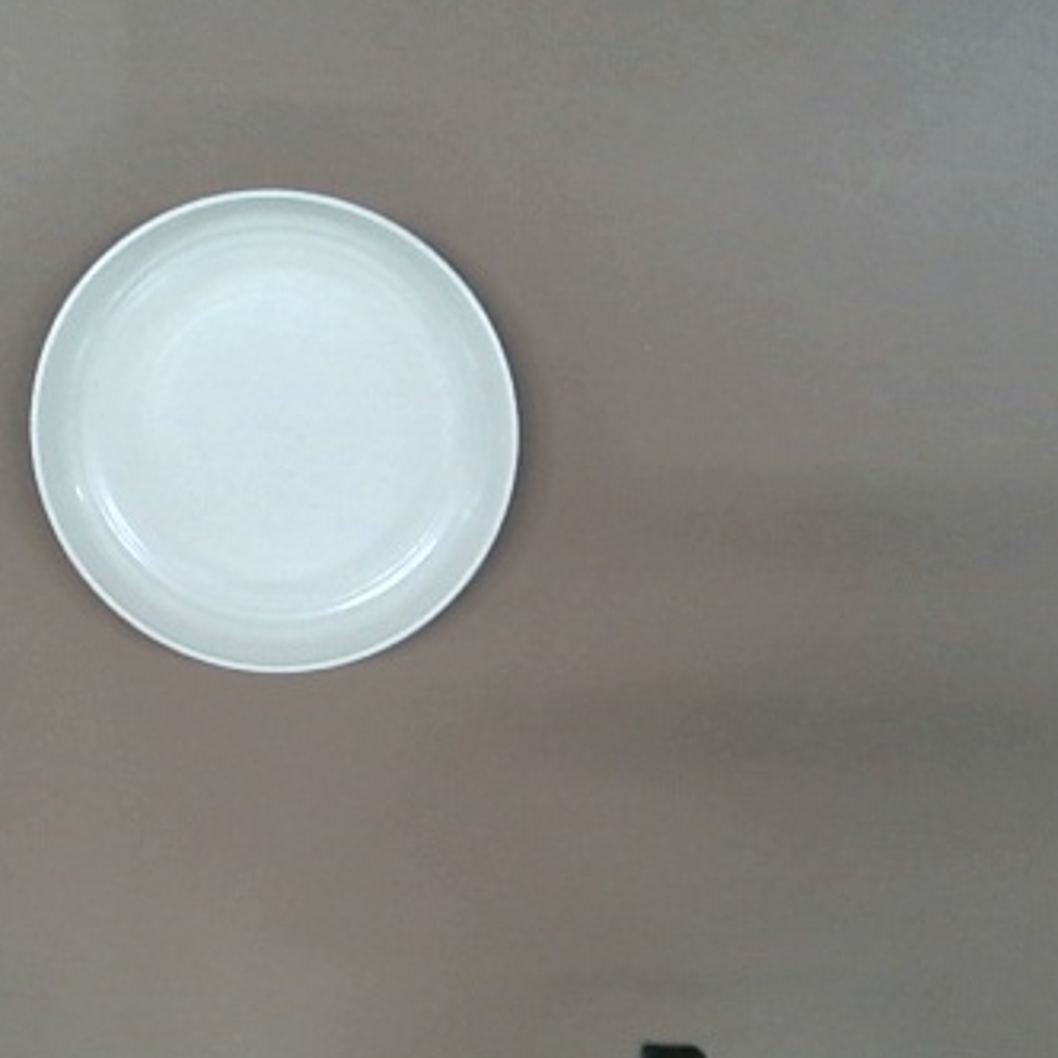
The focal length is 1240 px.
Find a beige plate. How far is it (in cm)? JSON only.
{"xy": [275, 431], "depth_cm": 52.3}
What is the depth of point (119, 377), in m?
0.512
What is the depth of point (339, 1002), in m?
0.619
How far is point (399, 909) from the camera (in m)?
0.602
